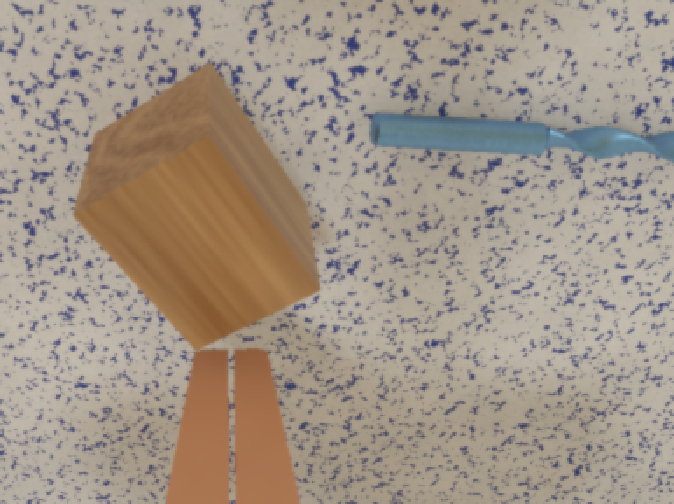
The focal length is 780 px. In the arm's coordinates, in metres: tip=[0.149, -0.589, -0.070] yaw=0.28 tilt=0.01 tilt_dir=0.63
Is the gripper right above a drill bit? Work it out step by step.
Drill bit: pixel (543, 137)
Spot straight below the gripper: (229, 294)
Offset right in the image ≈ 0.064 m
Offset up in the image ≈ 0.045 m
Image right, in the arm's axes = (cos(yaw), sin(yaw)) = (cos(0.28), sin(0.28)) = (0.961, 0.276)
Image up, in the arm's axes = (-sin(yaw), cos(yaw)) = (-0.276, 0.961)
Move = offset right · image right + offset up · image up = 0.064 · (0.961, 0.276) + 0.045 · (-0.276, 0.961) = (0.049, 0.061) m
Goal = tip + move = (0.149, -0.589) + (0.049, 0.061) = (0.198, -0.528) m
Length of the move = √(0.049² + 0.061²) = 0.078 m
Lined up (within 0.02 m)? 0.078 ≥ 0.02, so no
